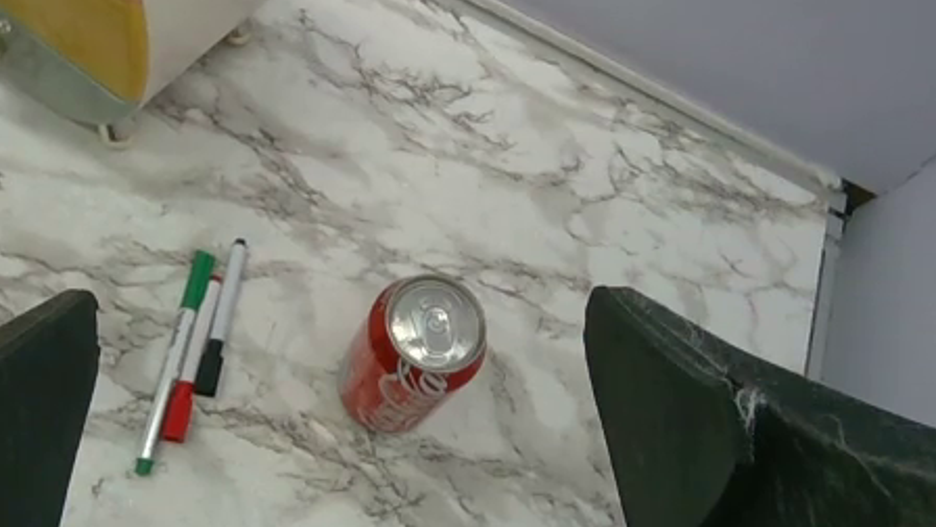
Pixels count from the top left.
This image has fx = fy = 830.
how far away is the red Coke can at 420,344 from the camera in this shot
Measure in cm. 41.6 cm
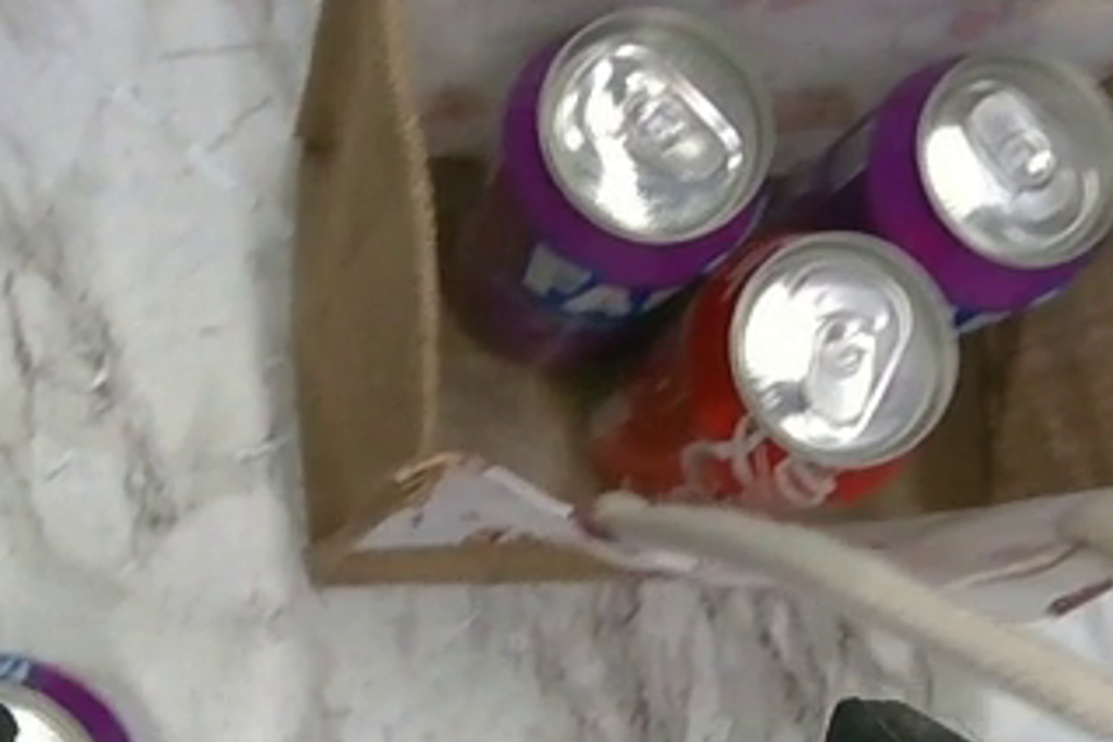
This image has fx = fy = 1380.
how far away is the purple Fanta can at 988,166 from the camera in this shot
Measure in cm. 32.4 cm
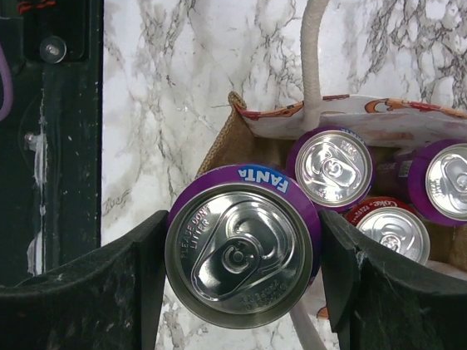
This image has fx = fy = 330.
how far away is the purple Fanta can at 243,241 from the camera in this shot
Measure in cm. 11.7 cm
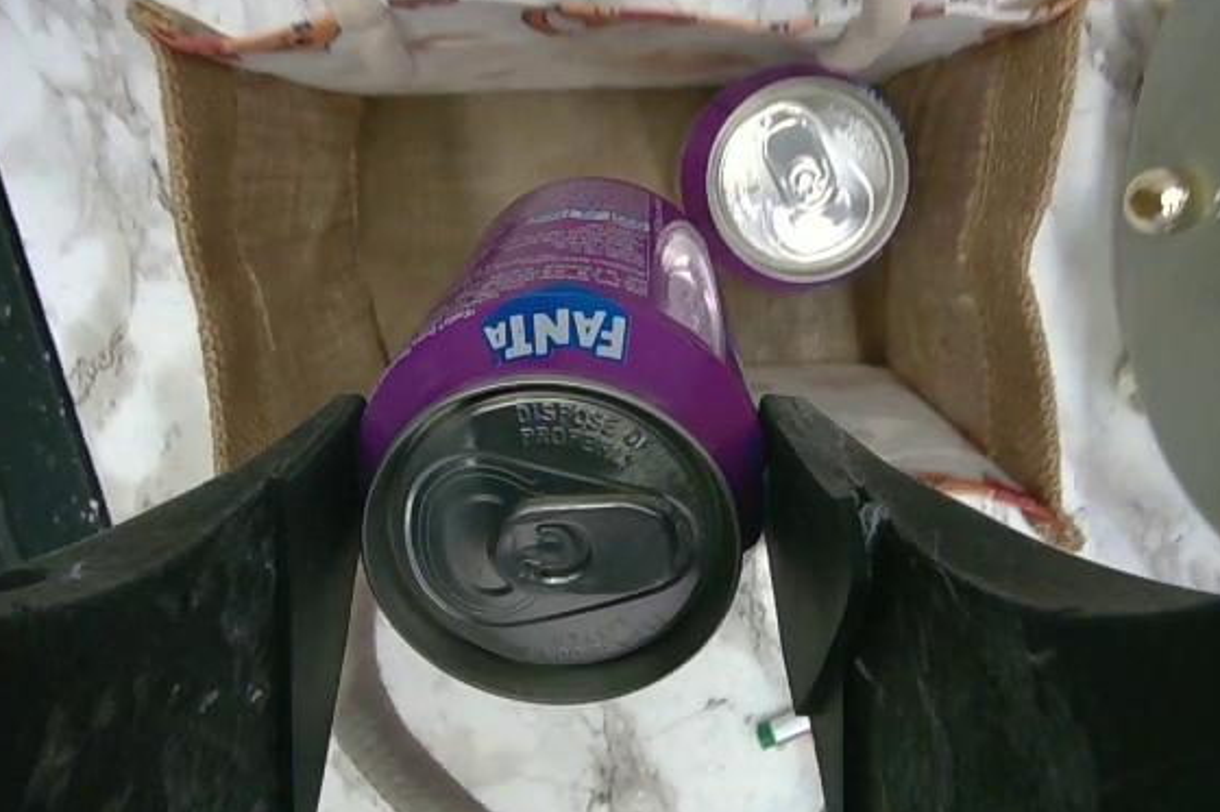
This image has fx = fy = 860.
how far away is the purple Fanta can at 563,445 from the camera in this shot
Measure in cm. 11.6 cm
